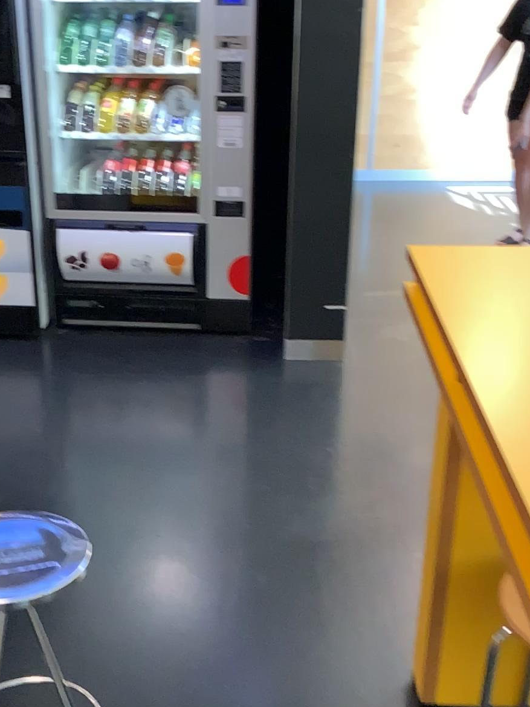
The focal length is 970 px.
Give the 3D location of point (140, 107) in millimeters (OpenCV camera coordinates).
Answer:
(-529, -1040, 4093)

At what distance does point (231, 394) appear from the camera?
3.69 meters

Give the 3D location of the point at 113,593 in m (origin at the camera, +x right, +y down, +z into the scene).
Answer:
(-0.40, 0.63, 2.51)

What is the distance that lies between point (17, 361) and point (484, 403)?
273 centimetres

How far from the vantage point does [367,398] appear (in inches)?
145

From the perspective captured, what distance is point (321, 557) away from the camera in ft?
8.84

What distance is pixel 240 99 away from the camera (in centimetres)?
390

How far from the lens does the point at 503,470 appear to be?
4.46 feet

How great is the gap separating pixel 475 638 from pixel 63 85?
2925 millimetres

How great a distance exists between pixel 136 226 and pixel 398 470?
1.62 meters

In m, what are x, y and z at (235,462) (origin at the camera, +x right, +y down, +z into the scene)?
(-0.10, 0.36, 3.19)

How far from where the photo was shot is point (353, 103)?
11.9 feet

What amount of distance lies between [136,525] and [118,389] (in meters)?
0.98

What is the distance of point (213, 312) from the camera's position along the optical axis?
4.30 meters

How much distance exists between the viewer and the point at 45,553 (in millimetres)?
1635

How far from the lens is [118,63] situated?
4079 mm
